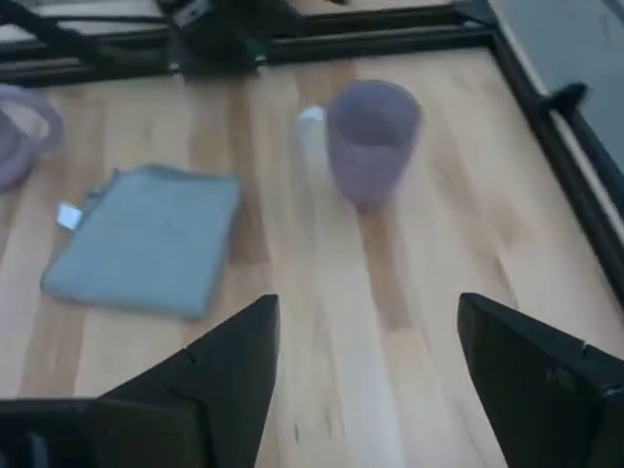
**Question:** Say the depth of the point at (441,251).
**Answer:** About 413 millimeters.

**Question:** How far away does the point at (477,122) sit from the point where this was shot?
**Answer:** About 500 millimeters.

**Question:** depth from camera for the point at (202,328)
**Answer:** About 382 millimeters.

